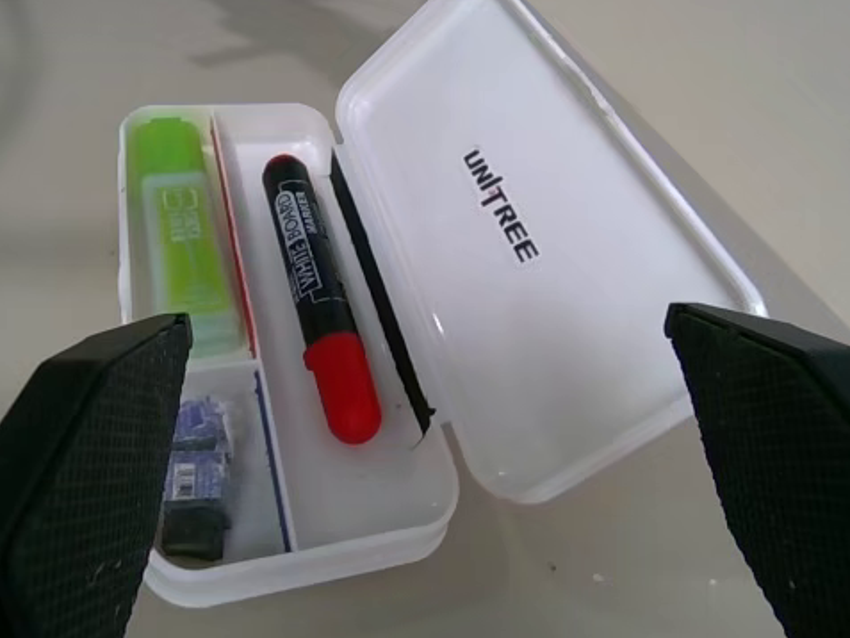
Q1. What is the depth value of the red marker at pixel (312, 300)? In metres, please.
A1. Estimated at 0.238 m.

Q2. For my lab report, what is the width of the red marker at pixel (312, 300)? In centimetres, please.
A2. Around 1.6 cm across.

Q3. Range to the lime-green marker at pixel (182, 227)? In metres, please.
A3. Looks like 0.243 m.

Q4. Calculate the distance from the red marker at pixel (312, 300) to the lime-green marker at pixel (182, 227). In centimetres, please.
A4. My estimate is 5.2 cm.

